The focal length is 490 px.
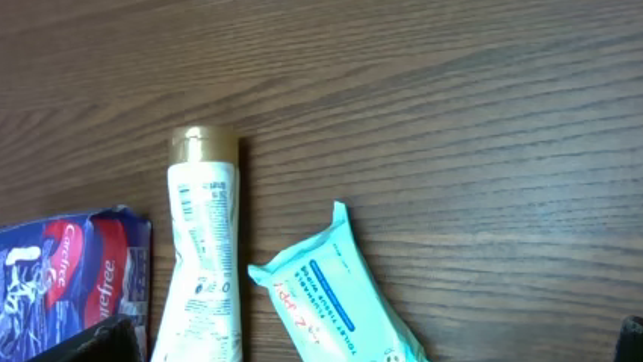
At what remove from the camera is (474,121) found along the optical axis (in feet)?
1.002

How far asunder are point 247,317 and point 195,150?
12.1 centimetres

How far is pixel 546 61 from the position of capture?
291 mm

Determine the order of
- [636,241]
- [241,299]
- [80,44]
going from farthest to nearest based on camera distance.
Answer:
[80,44]
[241,299]
[636,241]

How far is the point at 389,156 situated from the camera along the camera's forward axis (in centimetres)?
32.7

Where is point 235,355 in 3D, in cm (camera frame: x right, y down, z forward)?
(-5.5, 11.2, 32.9)

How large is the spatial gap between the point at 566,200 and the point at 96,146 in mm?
380

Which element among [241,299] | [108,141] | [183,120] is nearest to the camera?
[241,299]

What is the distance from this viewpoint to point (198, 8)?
42.1cm

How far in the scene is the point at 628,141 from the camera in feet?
0.870

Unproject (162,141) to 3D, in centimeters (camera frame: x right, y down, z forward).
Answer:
(-12.8, -3.2, 41.3)

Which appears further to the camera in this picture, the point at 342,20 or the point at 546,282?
the point at 342,20

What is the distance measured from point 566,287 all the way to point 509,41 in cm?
15.6

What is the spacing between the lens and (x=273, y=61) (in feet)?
1.247

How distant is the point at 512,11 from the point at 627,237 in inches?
6.19

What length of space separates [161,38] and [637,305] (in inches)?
15.99

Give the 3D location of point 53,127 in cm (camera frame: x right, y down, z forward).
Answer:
(-24.2, -4.9, 47.1)

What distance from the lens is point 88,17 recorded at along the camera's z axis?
1.568ft

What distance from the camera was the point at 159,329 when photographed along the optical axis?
0.347 meters

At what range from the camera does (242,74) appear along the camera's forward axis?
39.0cm

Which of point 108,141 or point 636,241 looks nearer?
point 636,241

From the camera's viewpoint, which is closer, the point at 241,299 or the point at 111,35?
the point at 241,299

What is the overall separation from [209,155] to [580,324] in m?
0.253
